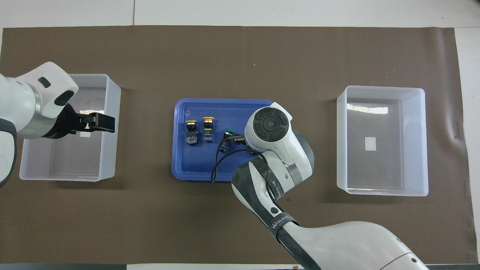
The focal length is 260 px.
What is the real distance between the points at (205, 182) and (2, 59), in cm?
82.0
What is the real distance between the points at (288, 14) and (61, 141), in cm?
88.5
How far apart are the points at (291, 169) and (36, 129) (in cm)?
43.8
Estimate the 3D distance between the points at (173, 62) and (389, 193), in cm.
83.8
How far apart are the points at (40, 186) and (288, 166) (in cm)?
82.6
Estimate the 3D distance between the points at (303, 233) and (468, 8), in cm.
105.4
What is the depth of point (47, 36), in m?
0.908
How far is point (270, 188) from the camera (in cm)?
50.4
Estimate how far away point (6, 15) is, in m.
0.917
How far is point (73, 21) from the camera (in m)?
0.910
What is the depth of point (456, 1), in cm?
91.3
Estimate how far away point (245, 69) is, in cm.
88.1
